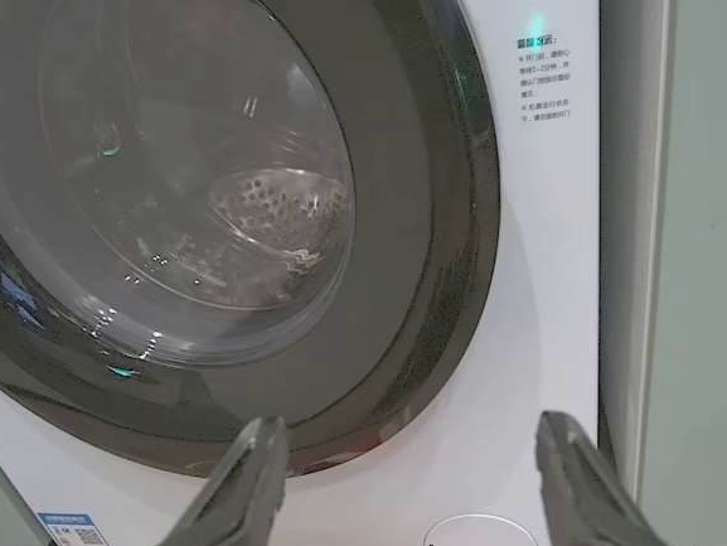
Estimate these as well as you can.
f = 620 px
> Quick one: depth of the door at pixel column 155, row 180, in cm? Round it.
49 cm.
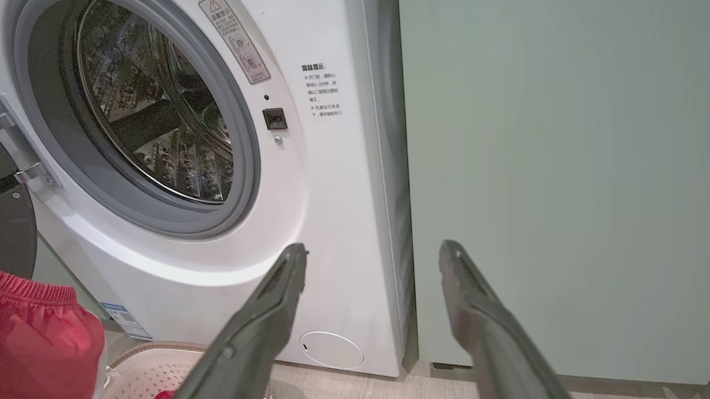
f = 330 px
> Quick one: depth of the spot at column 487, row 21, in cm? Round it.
25 cm.
